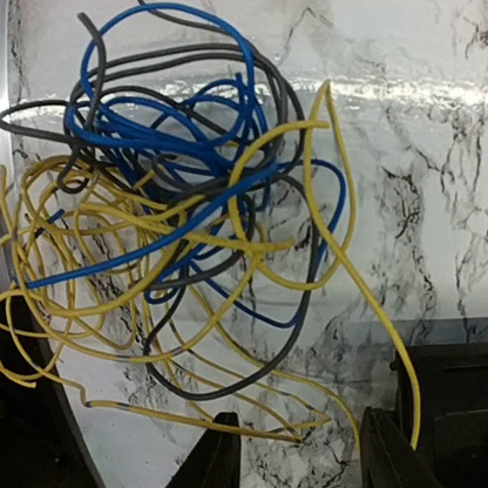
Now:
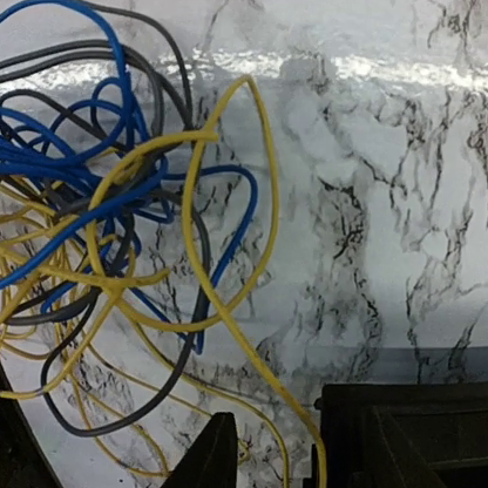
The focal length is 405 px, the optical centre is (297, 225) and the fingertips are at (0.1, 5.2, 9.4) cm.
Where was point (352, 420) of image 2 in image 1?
[429, 374]
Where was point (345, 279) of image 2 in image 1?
[405, 257]
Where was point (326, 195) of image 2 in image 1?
[389, 182]
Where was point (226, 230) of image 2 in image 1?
[303, 216]
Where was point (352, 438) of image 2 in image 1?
[428, 390]
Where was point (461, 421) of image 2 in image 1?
out of view
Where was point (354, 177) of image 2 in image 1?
[412, 167]
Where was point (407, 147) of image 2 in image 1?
[453, 140]
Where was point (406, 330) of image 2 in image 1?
[456, 301]
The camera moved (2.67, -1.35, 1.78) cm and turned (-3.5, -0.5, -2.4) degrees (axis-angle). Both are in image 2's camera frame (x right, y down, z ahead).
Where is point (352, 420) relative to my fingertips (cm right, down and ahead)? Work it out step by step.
Match in image 1: (429, 374)
Lens distortion: too large to triangulate
Depth: about 11.0 cm
Right of the camera: about 1.6 cm
Down from the camera: about 5.8 cm
From the fingertips = (right, down, depth) - fingertips = (1.6, 5.8, 11.0) - (0.1, 5.2, 9.4) = (1.5, 0.6, 1.6) cm
Would the fingertips close on that exact spot? maybe
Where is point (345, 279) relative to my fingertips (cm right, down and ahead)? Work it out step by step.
Match in image 1: (405, 257)
Lens distortion: small
With the camera's turn undone = (405, 257) rotated by (3.5, 0.5, 2.4) degrees = (408, 237)
Shift in x = 408 - 345 = 63 px
Pixels from centre = 408 - 297 = 111 px
Depth = (focal length * move right - pixels from centre * move ahead) / shift = (405 * 2.67 - 111 * 1.78) / 63 = (1081.35 - 197.58) / 63 = 883.77 / 63 = 14.0 cm
Right of the camera = (x - centre x) * depth / focal length = (345 - 297) * 14.0 / 405 = 1.7 cm
Down from the camera = (y - centre y) * depth / focal length = (279 - 225) * 14.0 / 405 = 1.9 cm
From the fingertips = (right, down, depth) - fingertips = (1.7, 1.9, 14.0) - (0.1, 5.2, 9.4) = (1.6, -3.3, 4.6) cm
Would the fingertips close on that exact spot? no
